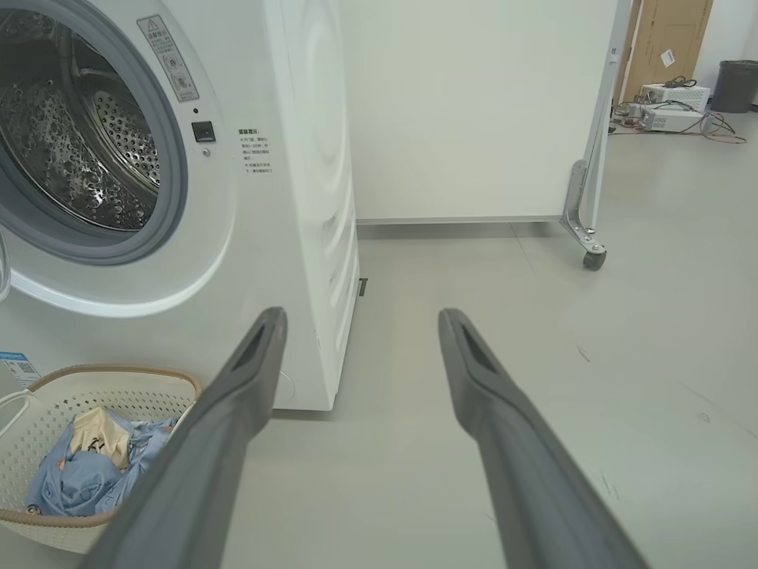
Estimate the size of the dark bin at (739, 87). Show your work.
Physical span ≈ 26.7 cm
Edge pixels: (734, 112), (746, 60)
Span in pixels = sqrt((746 - 734)^2 + (112 - 60)^2) = 53 px
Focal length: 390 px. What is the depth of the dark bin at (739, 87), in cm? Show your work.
Distance from the camera = focal length * physical span / span in pixels = 390 * 26.7 / 53 = 196.5 cm
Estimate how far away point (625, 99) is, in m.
2.324
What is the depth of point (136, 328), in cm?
53.1
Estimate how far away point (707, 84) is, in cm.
222.5
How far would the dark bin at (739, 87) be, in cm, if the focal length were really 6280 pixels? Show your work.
Distance from the camera = focal length * physical span / span in pixels = 6280 * 26.7 / 53 = 3163.7 cm
